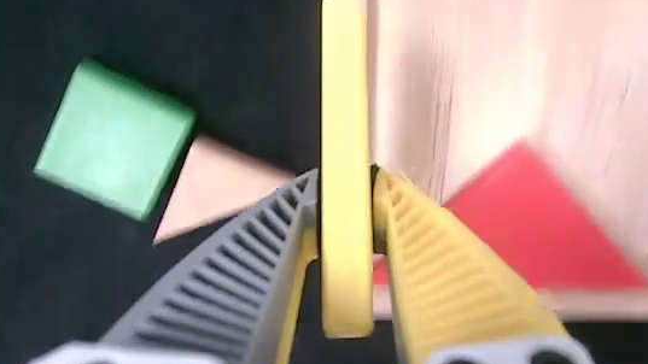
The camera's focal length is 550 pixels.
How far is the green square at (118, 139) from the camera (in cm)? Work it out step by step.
Actual size ≈ 3.8 cm
Edge pixels: (93, 198), (142, 84)
Apparent size = √((142 - 93)² + (198 - 84)²) = 124 px
Depth = focal length × actual size / apparent size = 550 × 3.8 / 124 = 16.9 cm
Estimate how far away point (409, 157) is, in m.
0.167
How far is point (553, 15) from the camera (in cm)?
15.5
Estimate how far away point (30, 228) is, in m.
0.172
